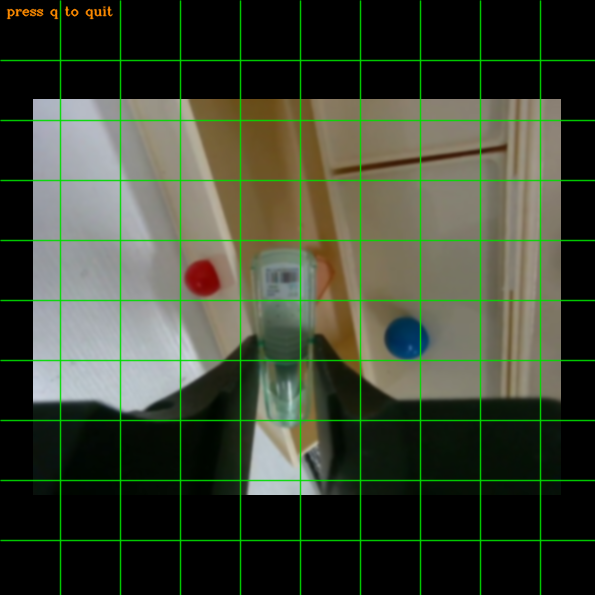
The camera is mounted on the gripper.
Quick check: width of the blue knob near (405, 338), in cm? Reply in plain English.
Somewhere near 1.9cm.

